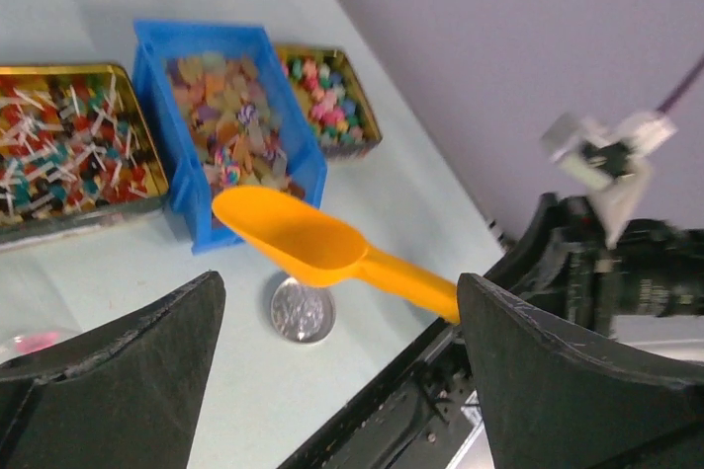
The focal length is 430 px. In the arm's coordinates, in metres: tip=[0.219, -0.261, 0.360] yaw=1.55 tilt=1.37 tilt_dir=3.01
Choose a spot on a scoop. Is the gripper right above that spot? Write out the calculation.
Scoop: pixel (298, 238)
Going straight down, the gripper lands at: (171, 385)
Offset right in the picture ≈ 0.046 m
Offset up in the picture ≈ 0.090 m
Picture right, in the arm's axes = (cos(yaw), sin(yaw)) = (cos(1.55), sin(1.55)) = (0.021, 1.000)
Picture up, in the arm's axes = (-sin(yaw), cos(yaw)) = (-1.000, 0.021)
Move = offset right · picture right + offset up · picture up = 0.046 · (0.021, 1.000) + 0.090 · (-1.000, 0.021) = (-0.089, 0.048) m
Target = tip + move = (0.219, -0.261) + (-0.089, 0.048) = (0.130, -0.213) m
Distance to move = √((-0.089)² + 0.048²) = 0.101 m
Lined up (within 0.02 m)? 0.101 ≥ 0.02, so no
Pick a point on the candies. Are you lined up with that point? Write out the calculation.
Candies: pixel (228, 114)
Going straight down, the gripper lands at: (171, 385)
Offset right in the picture ≈ 0.003 m
Offset up in the picture ≈ 0.293 m
Picture right, in the arm's axes = (cos(yaw), sin(yaw)) = (cos(1.55), sin(1.55)) = (0.021, 1.000)
Picture up, in the arm's axes = (-sin(yaw), cos(yaw)) = (-1.000, 0.021)
Move = offset right · picture right + offset up · picture up = 0.003 · (0.021, 1.000) + 0.293 · (-1.000, 0.021) = (-0.293, 0.009) m
Target = tip + move = (0.219, -0.261) + (-0.293, 0.009) = (-0.074, -0.252) m
Distance to move = √((-0.293)² + 0.009²) = 0.293 m
Lined up (within 0.02 m)? 0.293 ≥ 0.02, so no
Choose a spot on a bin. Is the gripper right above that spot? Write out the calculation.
Bin: pixel (164, 143)
Going straight down, the gripper lands at: (171, 385)
Offset right in the picture ≈ -0.056 m
Offset up in the picture ≈ 0.251 m
Picture right, in the arm's axes = (cos(yaw), sin(yaw)) = (cos(1.55), sin(1.55)) = (0.021, 1.000)
Picture up, in the arm's axes = (-sin(yaw), cos(yaw)) = (-1.000, 0.021)
Move = offset right · picture right + offset up · picture up = -0.056 · (0.021, 1.000) + 0.251 · (-1.000, 0.021) = (-0.252, -0.051) m
Target = tip + move = (0.219, -0.261) + (-0.252, -0.051) = (-0.033, -0.312) m
Distance to move = √((-0.252)² + (-0.051)²) = 0.257 m
Lined up (within 0.02 m)? 0.257 ≥ 0.02, so no
